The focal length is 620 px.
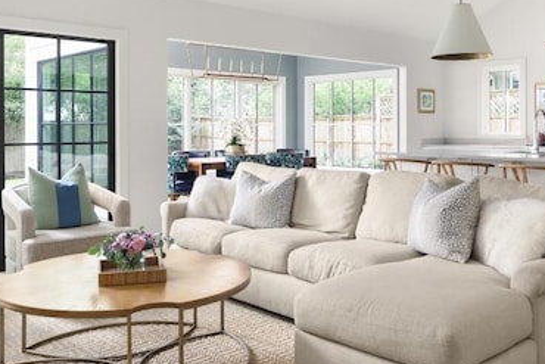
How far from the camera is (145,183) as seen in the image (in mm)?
5850

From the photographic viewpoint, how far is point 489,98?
8.66m

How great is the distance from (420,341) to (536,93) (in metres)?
6.81

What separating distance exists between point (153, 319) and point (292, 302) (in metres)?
0.87

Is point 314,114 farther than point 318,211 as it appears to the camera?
Yes

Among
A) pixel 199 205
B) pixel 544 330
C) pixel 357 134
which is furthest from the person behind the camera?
pixel 357 134

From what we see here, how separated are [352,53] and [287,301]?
15.8 ft

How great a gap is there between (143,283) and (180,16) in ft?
12.1

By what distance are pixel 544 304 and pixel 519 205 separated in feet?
1.81

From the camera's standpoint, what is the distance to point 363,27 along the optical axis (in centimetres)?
783

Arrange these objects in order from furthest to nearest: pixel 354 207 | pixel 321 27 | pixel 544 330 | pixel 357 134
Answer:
1. pixel 357 134
2. pixel 321 27
3. pixel 354 207
4. pixel 544 330

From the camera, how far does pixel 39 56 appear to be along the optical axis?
523 centimetres

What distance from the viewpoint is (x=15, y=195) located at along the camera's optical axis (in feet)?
14.7

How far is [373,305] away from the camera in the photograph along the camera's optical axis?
2390 millimetres

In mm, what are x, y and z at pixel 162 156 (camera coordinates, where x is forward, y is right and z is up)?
(5960, -1032, 241)

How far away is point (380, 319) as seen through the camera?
7.66 feet

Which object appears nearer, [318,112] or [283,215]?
[283,215]

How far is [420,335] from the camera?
219 cm

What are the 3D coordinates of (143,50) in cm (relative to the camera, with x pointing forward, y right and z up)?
(575, -118, 121)

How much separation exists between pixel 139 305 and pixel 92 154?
3.25 meters

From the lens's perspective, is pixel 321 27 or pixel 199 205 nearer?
pixel 199 205

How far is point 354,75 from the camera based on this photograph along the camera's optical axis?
9699mm

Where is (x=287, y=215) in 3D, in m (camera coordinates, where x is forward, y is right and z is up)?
(4.30, 0.11, -0.23)
